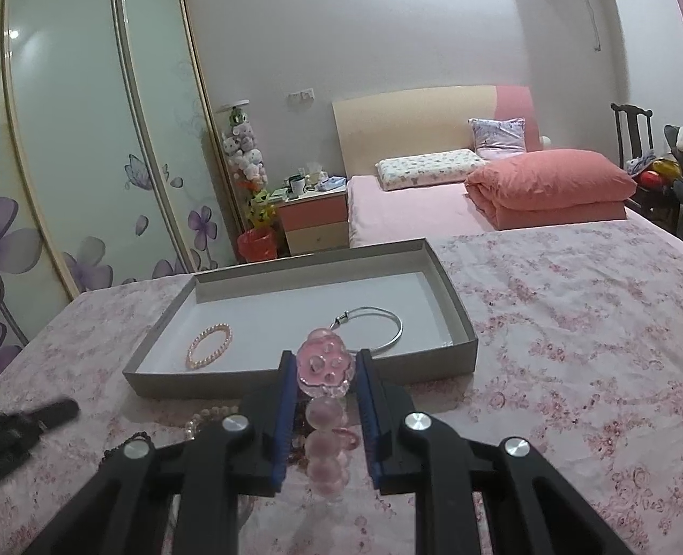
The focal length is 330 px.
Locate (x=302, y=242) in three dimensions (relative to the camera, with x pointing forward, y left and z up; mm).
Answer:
(2160, 253, 232)

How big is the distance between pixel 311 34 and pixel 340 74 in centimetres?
36.5

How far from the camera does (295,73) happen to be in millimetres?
1933

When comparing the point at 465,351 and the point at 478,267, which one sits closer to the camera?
the point at 465,351

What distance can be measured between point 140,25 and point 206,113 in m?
0.879

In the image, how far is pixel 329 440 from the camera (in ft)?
0.352

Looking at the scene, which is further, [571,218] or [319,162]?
[319,162]

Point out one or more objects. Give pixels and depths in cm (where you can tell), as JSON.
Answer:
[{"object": "floral bedspread", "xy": [595, 360], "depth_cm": 21.4}, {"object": "grey tray", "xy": [456, 301], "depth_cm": 28.5}, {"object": "pink bead bracelet", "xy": [324, 387]}, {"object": "pearl bracelet", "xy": [208, 346]}]

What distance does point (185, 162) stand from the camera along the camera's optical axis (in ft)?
5.632

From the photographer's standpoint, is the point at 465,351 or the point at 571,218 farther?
the point at 571,218

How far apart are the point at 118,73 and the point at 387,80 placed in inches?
65.47

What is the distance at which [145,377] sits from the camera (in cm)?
25.7

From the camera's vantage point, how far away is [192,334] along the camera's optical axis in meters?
0.367

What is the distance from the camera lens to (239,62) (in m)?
1.883

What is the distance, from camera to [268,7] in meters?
1.684

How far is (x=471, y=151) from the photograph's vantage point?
1.972 meters

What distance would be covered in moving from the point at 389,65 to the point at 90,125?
6.027 ft

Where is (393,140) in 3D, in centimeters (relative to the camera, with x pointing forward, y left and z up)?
(207.2, -35.6, 92.0)
